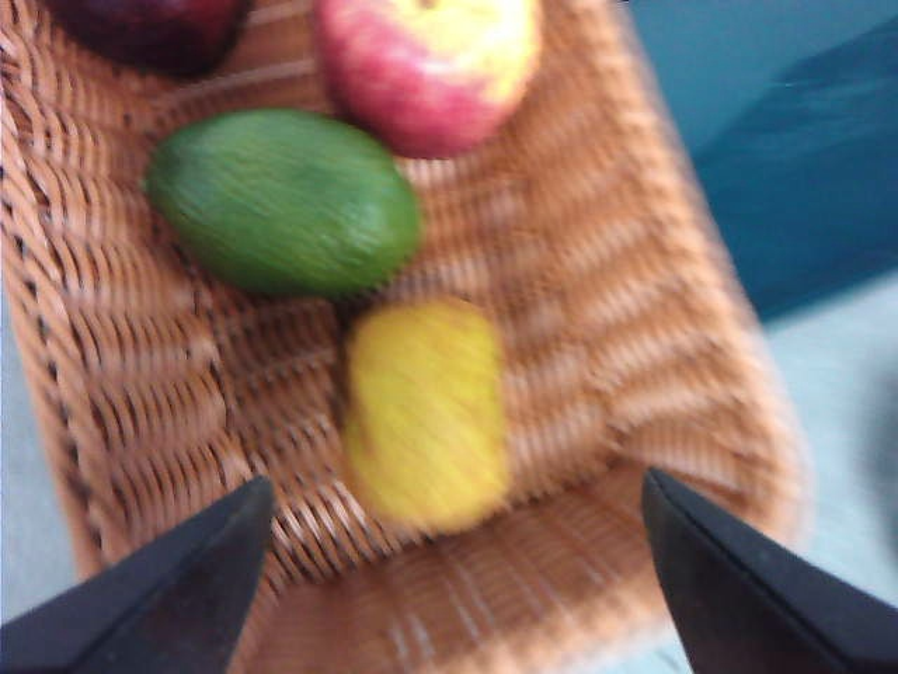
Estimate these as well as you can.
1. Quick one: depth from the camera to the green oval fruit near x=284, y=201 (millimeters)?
185 mm, roughly.
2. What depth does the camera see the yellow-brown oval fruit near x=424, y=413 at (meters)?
About 0.184 m from the camera.
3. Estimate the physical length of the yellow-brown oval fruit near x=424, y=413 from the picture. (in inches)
Looks like 2.7 in.
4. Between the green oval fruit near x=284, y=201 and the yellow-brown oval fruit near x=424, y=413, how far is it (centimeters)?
Around 7.4 cm.
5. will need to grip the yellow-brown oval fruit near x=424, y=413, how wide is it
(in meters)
I'd put it at 0.048 m.
